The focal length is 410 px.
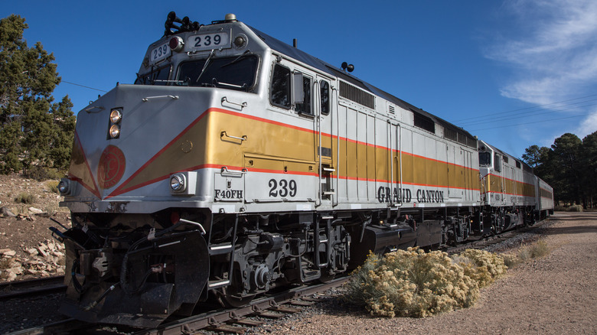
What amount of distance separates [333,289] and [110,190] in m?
4.36

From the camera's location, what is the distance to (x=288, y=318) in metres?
5.73

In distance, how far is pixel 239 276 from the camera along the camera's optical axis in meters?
5.47

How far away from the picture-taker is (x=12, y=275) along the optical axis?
29.2 ft

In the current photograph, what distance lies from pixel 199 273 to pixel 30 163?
2259cm

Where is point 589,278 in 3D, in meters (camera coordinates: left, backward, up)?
(-5.73, -7.99, -2.17)

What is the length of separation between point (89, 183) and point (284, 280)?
3338mm

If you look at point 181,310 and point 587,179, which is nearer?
point 181,310

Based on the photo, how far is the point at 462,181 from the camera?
13.9 m

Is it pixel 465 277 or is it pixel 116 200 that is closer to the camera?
pixel 116 200

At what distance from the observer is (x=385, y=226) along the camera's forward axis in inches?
363

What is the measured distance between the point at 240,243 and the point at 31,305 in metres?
3.85

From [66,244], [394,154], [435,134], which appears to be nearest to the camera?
[66,244]

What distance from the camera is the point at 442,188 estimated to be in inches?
480

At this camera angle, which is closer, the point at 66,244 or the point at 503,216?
the point at 66,244

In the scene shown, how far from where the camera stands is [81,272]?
5070mm

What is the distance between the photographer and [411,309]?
586 centimetres

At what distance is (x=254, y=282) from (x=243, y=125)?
217 cm

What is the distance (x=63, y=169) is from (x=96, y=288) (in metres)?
21.7

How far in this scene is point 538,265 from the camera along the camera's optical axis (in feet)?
32.2

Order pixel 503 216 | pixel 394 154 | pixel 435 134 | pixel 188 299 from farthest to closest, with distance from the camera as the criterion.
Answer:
pixel 503 216 > pixel 435 134 > pixel 394 154 > pixel 188 299

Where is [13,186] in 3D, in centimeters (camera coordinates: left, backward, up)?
(1451, -2069, -95)

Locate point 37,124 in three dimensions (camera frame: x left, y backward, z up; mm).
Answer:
(13427, -20875, 2221)
